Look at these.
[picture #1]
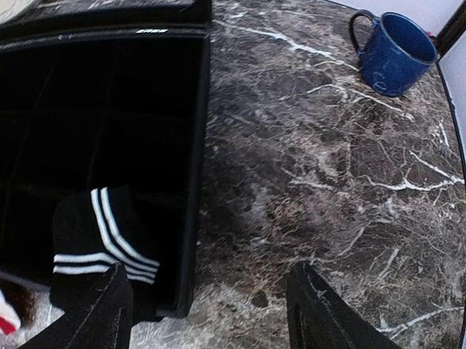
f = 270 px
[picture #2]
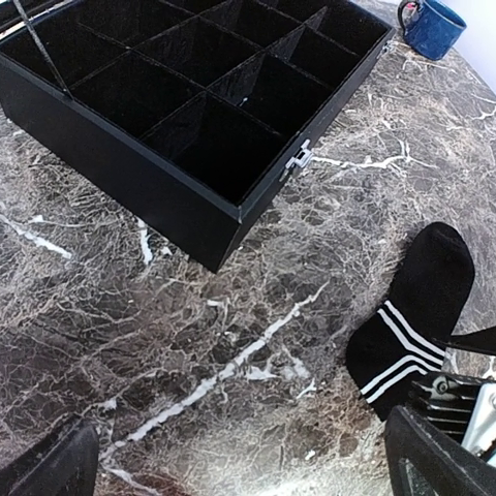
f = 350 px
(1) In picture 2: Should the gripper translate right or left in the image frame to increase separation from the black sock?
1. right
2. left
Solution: 2
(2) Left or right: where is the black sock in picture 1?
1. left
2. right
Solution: 1
